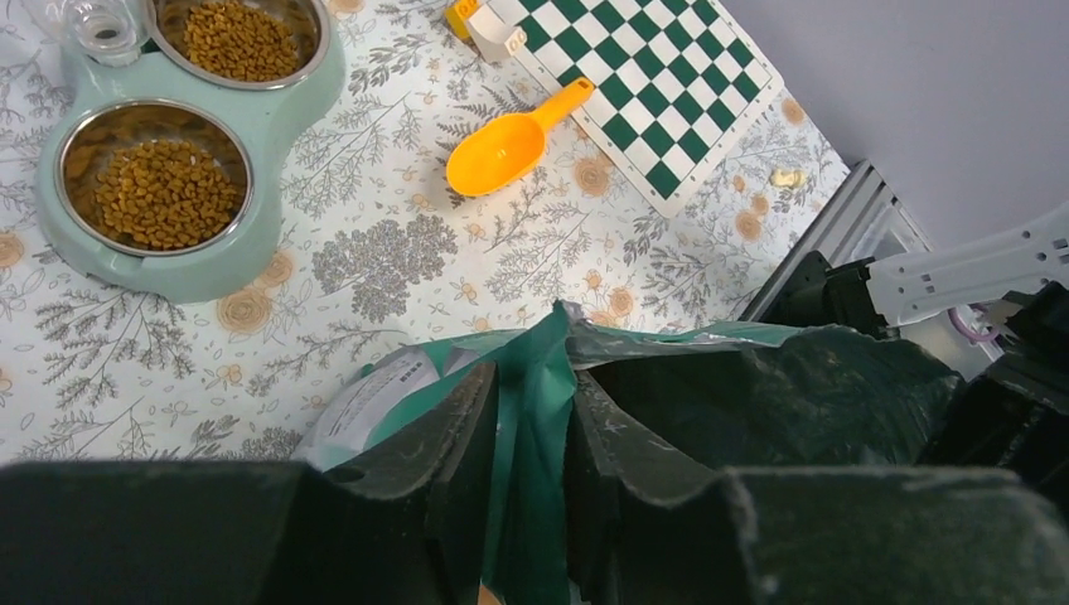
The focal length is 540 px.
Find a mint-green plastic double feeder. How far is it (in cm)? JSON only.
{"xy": [202, 272], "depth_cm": 39.3}
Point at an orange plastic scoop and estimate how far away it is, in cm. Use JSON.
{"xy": [498, 153], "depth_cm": 53.5}
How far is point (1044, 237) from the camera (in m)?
0.366
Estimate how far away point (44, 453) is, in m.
0.365
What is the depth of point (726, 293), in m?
0.634
